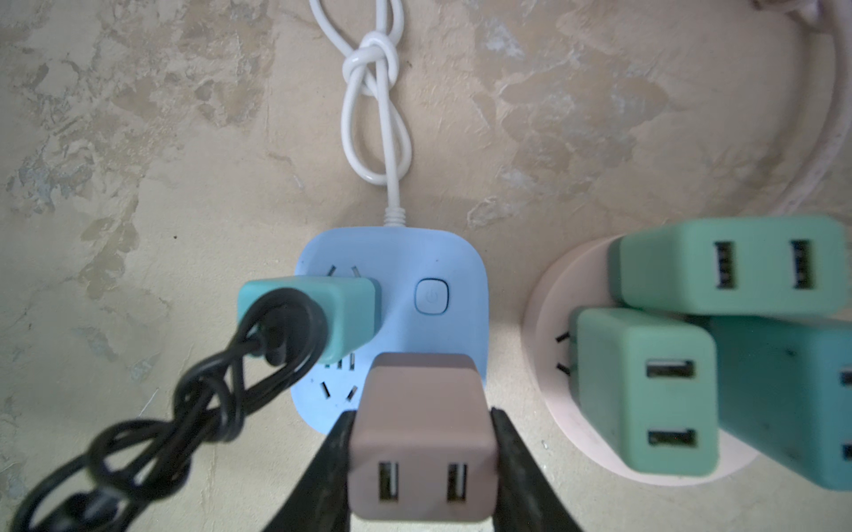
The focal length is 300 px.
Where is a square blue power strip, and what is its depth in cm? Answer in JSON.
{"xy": [424, 264], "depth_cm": 14.1}
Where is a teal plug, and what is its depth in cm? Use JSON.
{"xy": [743, 267], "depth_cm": 8.1}
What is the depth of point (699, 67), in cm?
15.1
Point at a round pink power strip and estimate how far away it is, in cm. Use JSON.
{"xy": [572, 285], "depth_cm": 13.1}
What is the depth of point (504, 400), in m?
0.162
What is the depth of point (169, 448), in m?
0.062
